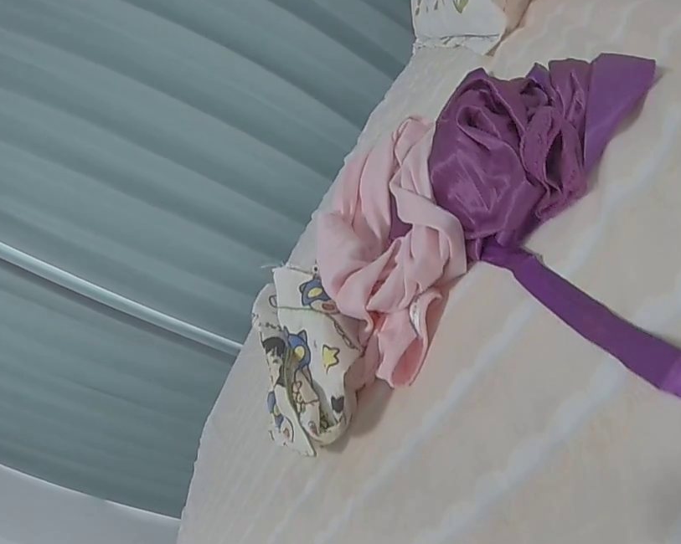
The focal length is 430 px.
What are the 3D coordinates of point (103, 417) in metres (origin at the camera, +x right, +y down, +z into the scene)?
(-1.278, 0.673, 2.187)

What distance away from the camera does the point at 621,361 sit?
0.15 metres

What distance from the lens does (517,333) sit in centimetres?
22.8

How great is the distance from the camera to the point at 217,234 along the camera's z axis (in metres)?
1.77

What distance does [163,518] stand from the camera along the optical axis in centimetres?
257.4

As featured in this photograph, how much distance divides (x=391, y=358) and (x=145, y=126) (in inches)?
62.00

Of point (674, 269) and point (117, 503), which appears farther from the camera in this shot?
point (117, 503)

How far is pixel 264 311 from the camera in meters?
0.43

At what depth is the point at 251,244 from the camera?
1.79m

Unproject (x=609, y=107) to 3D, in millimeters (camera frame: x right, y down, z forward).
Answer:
(148, -106, 223)

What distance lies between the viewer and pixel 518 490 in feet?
0.55

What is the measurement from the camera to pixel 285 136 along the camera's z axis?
5.268 ft

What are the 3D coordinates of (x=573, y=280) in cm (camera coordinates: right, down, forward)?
(11.8, 0.0, 20.4)

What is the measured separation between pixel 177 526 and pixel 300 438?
111.40 inches

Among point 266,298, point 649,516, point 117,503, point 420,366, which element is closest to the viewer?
point 649,516

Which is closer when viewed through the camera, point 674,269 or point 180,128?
point 674,269

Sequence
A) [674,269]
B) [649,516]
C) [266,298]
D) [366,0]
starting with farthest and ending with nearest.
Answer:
[366,0] → [266,298] → [674,269] → [649,516]

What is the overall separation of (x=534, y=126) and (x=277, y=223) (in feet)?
5.11

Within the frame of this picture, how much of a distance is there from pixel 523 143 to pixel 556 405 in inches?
6.19

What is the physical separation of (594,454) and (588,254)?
10.7 centimetres

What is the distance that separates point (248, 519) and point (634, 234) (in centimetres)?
63.5

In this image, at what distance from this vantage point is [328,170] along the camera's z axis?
5.433 feet

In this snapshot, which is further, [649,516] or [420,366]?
[420,366]
